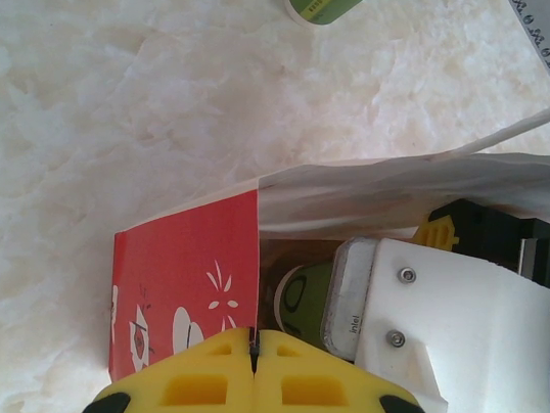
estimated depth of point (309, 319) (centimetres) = 24.9
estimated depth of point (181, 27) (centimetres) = 36.5
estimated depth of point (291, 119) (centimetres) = 40.5
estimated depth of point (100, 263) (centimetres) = 31.5
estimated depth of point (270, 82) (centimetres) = 39.9
